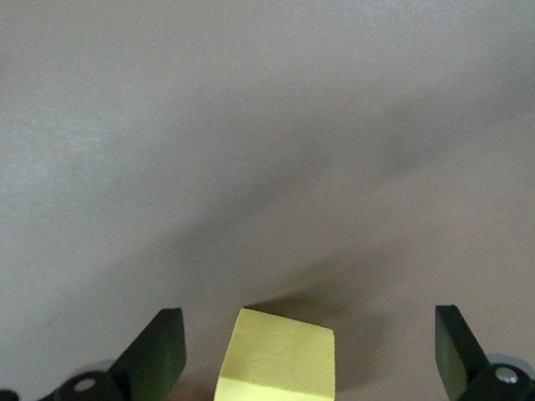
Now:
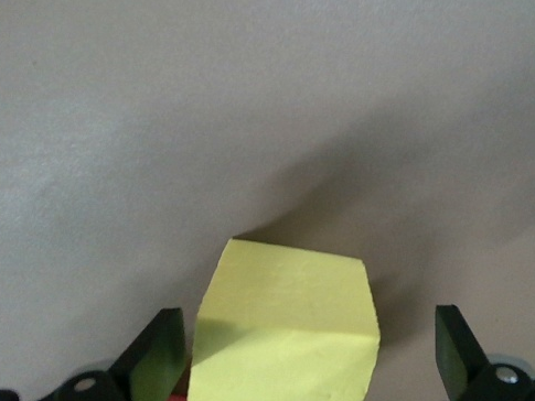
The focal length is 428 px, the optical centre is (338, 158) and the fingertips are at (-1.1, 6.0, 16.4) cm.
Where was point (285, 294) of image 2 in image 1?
[276, 359]
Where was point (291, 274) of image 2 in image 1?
[282, 342]
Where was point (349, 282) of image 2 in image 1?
[320, 350]
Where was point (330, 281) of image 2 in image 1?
[308, 349]
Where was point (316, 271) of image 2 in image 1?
[299, 340]
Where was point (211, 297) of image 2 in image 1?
[228, 361]
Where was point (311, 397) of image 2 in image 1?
out of view
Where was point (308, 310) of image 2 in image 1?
[290, 373]
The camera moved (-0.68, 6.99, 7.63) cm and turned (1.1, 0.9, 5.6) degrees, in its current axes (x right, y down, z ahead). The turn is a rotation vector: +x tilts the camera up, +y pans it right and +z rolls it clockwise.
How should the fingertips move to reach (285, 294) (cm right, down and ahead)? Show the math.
In image 1: (276, 359)
Lens distortion: small
With the camera's turn undone = (276, 359) rotated by (-1.1, -0.9, -5.6) degrees = (289, 375)
Disparity in y = 375 - 294 = 81 px
Pixels from centre = 375 - 158 = 217 px
Depth = (focal length * move down - pixels from centre * move ahead) / disparity = (428 * 6.99 - 217 * 7.63) / 81 = (2991.72 - 1655.71) / 81 = 1336.01 / 81 = 16.5 cm
Right of the camera = (x - centre x) * depth / focal length = (285 - 338) * 16.5 / 428 = -2.0 cm
Down from the camera = (y - centre y) * depth / focal length = (294 - 158) * 16.5 / 428 = 5.2 cm
From the fingertips = (right, down, depth) - fingertips = (-2.0, 5.2, 16.5) - (-1.1, 6.0, 16.4) = (-0.9, -0.8, 0.1) cm
Would closing now pinch that exact spot? yes
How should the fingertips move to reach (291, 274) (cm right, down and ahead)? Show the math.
In image 1: (282, 342)
Lens distortion: small
With the camera's turn undone = (282, 342) rotated by (-1.1, -0.9, -5.6) degrees = (293, 357)
Disparity in y = 357 - 274 = 83 px
Pixels from centre = 357 - 158 = 199 px
Depth = (focal length * move down - pixels from centre * move ahead) / disparity = (428 * 6.99 - 199 * 7.63) / 83 = (2991.72 - 1518.37) / 83 = 1473.35 / 83 = 17.8 cm
Right of the camera = (x - centre x) * depth / focal length = (291 - 338) * 17.8 / 428 = -2.0 cm
Down from the camera = (y - centre y) * depth / focal length = (274 - 158) * 17.8 / 428 = 4.8 cm
From the fingertips = (right, down, depth) - fingertips = (-2.0, 4.8, 17.8) - (-1.1, 6.0, 16.4) = (-0.9, -1.2, 1.4) cm
Would closing now pinch that exact spot? maybe
